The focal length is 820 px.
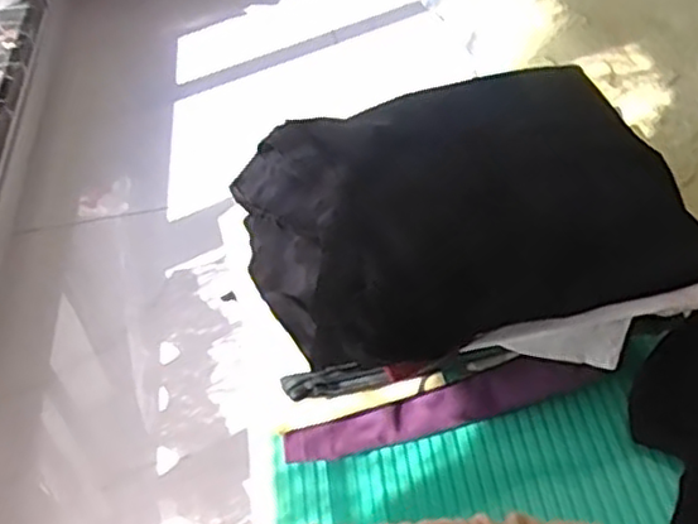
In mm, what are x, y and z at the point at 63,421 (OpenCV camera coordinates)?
(-480, 267, 1388)

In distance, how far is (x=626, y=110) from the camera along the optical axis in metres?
0.98

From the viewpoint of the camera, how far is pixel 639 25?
3.683 feet

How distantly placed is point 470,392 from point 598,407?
0.380 ft

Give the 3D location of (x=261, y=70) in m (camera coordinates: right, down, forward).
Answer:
(-0.212, -0.468, 1.970)

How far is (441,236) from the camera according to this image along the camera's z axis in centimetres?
58.7

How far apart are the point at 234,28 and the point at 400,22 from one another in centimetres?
43.0

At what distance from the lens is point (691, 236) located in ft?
2.00

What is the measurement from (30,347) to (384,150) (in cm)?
99.0

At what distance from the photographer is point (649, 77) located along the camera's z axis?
103.5cm

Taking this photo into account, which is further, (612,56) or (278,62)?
(278,62)

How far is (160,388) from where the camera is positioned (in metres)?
1.35

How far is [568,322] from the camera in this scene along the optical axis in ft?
1.96

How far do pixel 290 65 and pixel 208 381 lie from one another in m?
0.91

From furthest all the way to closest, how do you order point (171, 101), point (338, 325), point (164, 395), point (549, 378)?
1. point (171, 101)
2. point (164, 395)
3. point (549, 378)
4. point (338, 325)

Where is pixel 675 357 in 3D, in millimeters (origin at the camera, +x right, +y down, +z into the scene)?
(261, 76, 654)

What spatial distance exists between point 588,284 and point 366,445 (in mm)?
212

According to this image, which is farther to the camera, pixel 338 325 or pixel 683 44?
pixel 683 44

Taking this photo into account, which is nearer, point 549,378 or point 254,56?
point 549,378

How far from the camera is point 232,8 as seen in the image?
2062 mm

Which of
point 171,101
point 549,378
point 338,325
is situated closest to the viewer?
point 338,325

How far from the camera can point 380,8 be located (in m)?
2.18

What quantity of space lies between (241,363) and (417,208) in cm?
85.5
